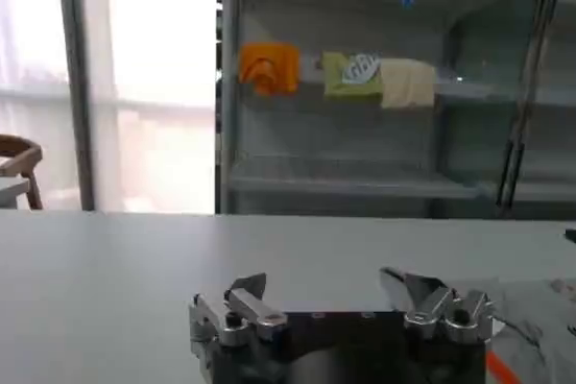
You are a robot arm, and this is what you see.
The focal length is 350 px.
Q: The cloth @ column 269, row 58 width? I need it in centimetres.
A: Around 17.6 cm
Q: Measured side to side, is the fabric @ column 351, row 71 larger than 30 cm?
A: No
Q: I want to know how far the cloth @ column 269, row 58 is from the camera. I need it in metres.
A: Around 1.043 m
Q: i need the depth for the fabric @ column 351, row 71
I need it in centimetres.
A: Around 110.2 cm
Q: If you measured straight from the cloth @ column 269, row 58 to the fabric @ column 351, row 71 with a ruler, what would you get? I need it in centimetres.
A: Around 26.0 cm
